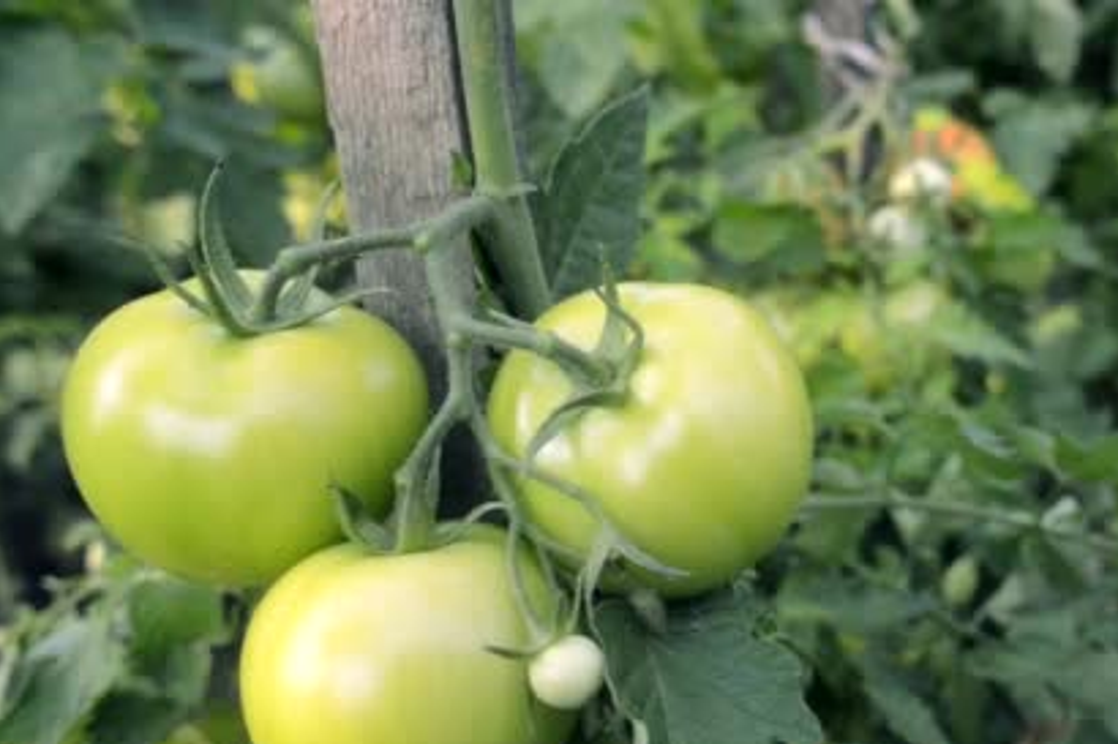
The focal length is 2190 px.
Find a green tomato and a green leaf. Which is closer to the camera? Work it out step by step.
Green tomato: at (235, 434), depth ≈ 42.0 cm
Green leaf: at (595, 197), depth ≈ 47.9 cm
Comparison: 42.0 < 47.9
Answer: green tomato
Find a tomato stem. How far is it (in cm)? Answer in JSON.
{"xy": [961, 513], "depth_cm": 59.6}
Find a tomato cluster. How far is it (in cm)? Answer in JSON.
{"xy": [462, 600], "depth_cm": 42.1}
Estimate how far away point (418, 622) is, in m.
0.415
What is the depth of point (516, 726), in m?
0.429
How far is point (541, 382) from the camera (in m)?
0.427
